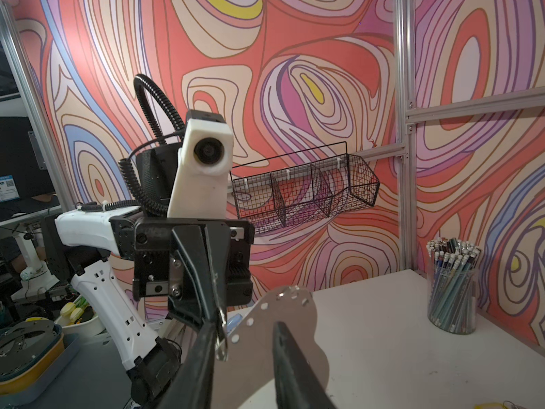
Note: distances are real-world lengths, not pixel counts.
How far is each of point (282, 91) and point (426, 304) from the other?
0.672 meters

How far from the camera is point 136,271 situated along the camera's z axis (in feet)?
0.568

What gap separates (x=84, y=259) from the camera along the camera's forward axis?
384 mm

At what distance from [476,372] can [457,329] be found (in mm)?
90

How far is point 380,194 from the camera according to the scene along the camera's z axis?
807 millimetres

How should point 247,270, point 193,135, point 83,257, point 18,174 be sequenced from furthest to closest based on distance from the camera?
1. point 18,174
2. point 83,257
3. point 247,270
4. point 193,135

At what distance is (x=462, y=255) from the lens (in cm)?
54.0

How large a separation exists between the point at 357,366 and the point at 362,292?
0.249 meters

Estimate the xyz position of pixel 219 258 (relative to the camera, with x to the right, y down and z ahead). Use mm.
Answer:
(-36, 34, 148)

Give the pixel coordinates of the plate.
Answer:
(283, 304)

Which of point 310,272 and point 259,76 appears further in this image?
point 310,272

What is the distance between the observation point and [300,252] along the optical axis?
2.607 ft

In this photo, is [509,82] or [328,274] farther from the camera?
[328,274]

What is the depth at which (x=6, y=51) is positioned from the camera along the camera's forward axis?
0.493 metres

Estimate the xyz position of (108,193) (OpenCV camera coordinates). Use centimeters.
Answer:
(-49.7, -3.2, 63.0)

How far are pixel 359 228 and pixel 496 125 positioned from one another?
395 mm

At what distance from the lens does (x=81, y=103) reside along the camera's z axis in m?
0.571

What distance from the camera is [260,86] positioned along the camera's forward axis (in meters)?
0.661
